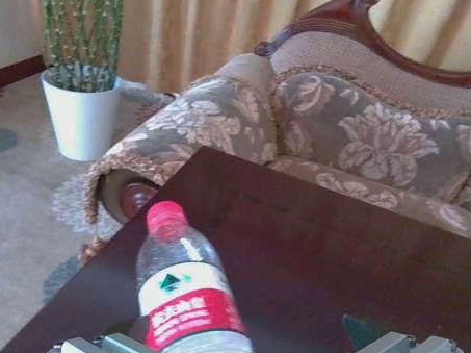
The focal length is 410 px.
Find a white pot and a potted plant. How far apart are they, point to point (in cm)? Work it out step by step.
White pot: at (83, 118), depth: about 175.2 cm
Potted plant: at (83, 3), depth: about 158.0 cm
Offset across the image: about 40.4 cm
Depth offset = 175.2 - 158.0 = 17.2 cm
Distance = sqrt(offset across the image^2 + depth offset^2) = sqrt(40.4^2 + 17.2^2) = 43.9 cm
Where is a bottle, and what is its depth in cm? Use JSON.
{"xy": [185, 296], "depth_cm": 25.4}
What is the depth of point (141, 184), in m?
0.94
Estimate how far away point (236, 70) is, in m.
1.41
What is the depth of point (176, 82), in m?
2.34
